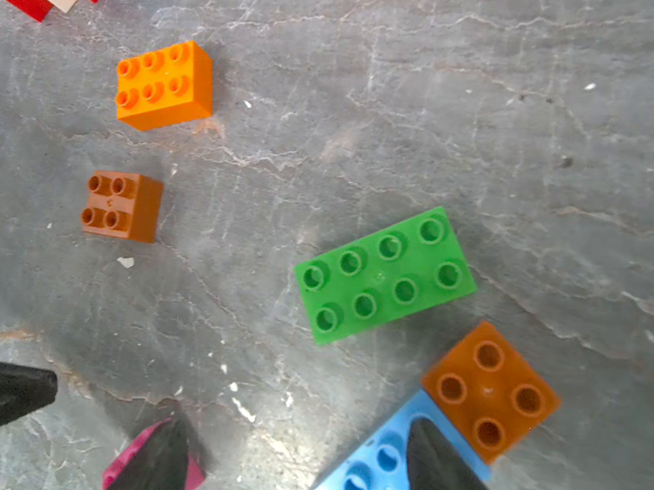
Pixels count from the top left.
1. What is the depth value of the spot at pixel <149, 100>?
193 millimeters.
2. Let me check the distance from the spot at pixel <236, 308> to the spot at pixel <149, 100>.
108 millimeters.
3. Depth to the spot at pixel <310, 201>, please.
189 millimeters.
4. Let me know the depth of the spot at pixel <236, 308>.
194 millimeters.
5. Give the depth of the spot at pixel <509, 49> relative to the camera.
171 millimeters.
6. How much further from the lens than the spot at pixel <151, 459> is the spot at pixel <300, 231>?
109 millimeters.
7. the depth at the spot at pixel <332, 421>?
177 millimeters.
